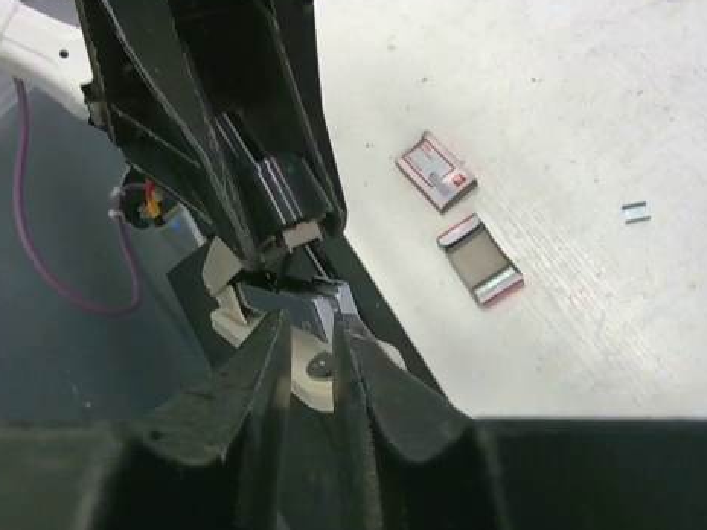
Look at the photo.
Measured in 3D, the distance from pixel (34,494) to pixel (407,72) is 0.573 meters.
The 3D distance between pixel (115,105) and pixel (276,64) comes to 0.062 meters.
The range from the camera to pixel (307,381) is 0.219 meters.
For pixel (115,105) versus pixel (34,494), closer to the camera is pixel (34,494).
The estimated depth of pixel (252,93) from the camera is 0.203 meters.
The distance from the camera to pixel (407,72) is 0.565 meters.
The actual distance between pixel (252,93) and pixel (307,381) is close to 0.104 meters.
